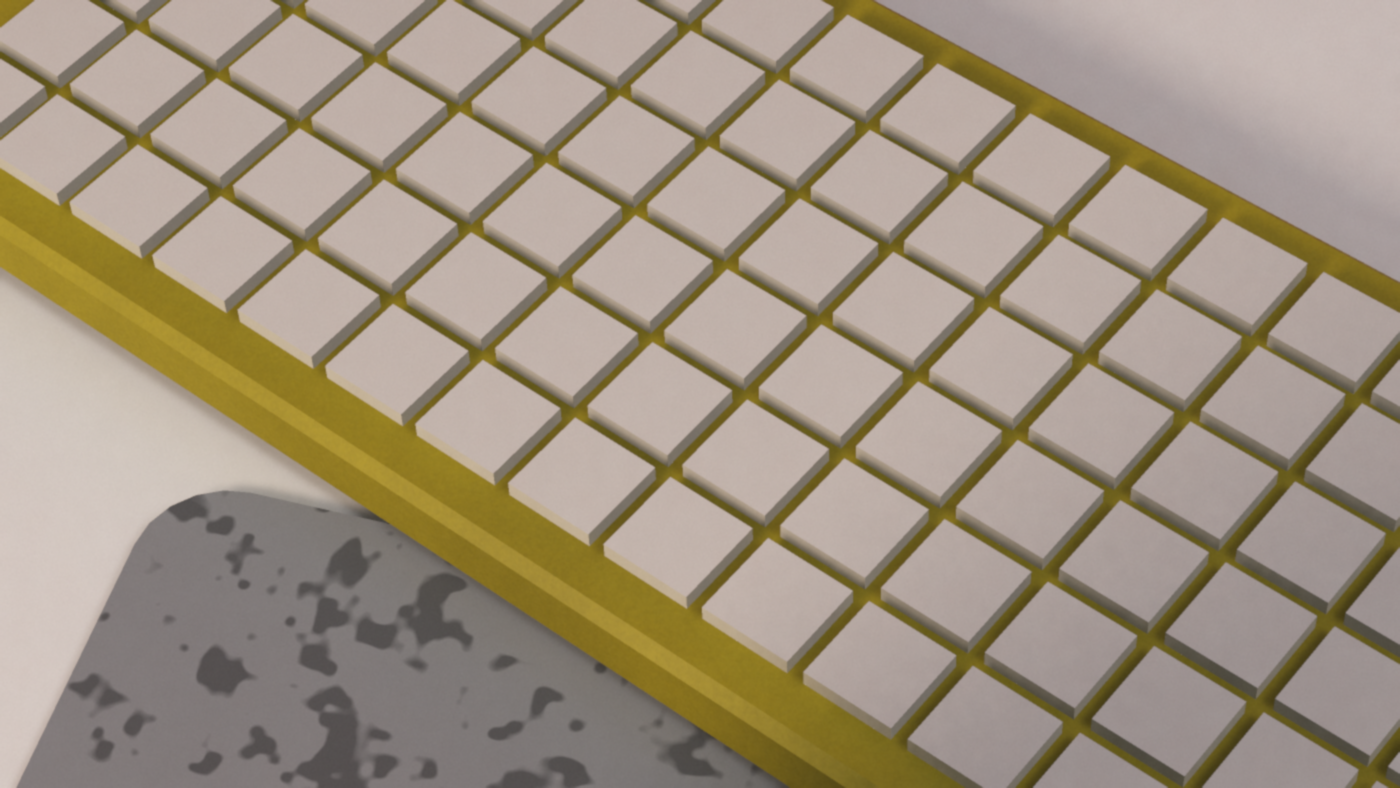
<question>What's the distance to the surface at column 980, row 511 from the camera position (mm)?</question>
<answer>Somewhere near 526 mm.</answer>
<question>If you measured straight from the surface at column 419, row 589 to the surface at column 395, row 229 with a ruler, what would you get (mm)?</question>
<answer>Just about 62 mm.</answer>
<question>How far does the camera sit from the surface at column 419, row 589 (mm)?</question>
<answer>541 mm or so.</answer>
